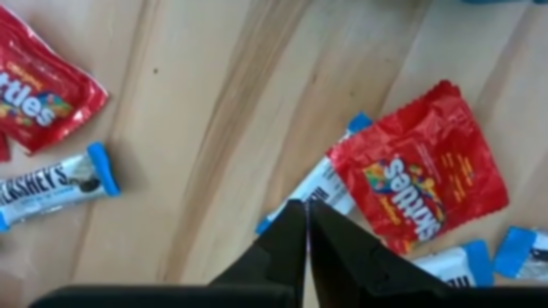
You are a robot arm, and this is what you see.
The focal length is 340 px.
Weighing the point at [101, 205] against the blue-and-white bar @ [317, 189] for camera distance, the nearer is the blue-and-white bar @ [317, 189].
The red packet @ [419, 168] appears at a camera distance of 17 centimeters.
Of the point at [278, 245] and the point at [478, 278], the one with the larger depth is the point at [478, 278].
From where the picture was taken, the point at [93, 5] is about 19 centimeters away.
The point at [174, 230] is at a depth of 22 centimeters.
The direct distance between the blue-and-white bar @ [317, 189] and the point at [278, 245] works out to 12 centimeters.
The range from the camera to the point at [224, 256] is 22 centimeters.
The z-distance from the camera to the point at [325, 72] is 18 centimeters.
